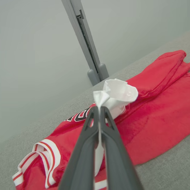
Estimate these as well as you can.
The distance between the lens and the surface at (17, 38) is 462 mm.
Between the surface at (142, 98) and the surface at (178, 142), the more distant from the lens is the surface at (142, 98).
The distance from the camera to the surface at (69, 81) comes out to 655 mm.
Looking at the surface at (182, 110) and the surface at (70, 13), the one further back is the surface at (70, 13).
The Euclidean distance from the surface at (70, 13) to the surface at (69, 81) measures 293 mm.
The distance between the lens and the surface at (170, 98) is 236 mm.
